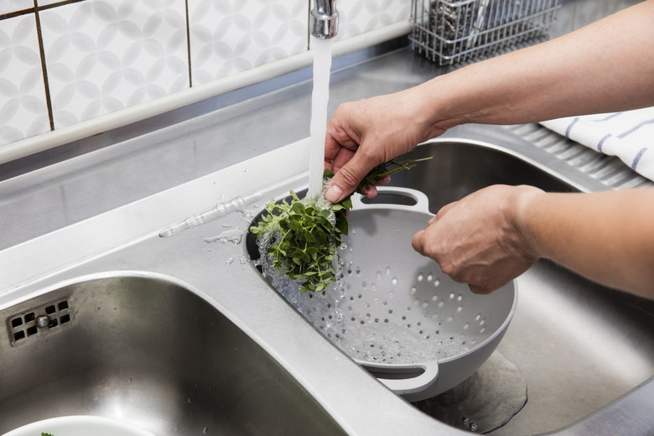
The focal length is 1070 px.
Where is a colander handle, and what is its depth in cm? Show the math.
Position in the image: (387, 200)
Endpoints: (352, 199), (428, 199)
Apparent span = 428 − 352 = 76 px
Real span ≈ 8.4 cm
Distance from the camera = focal length × real span ÷ apparent span = 1070 × 8.4 ÷ 76 = 118.3 cm
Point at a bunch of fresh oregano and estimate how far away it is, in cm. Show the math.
Position in the image: (312, 230)
Endpoints: (273, 266), (411, 153)
Apparent span = √((411 − 273)² + (266 − 153)²) = 178 px
Real span ≈ 17.3 cm
Distance from the camera = focal length × real span ÷ apparent span = 1070 × 17.3 ÷ 178 = 104.0 cm
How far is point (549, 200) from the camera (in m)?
0.882
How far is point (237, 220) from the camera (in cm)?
110.7
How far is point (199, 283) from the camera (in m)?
1.020
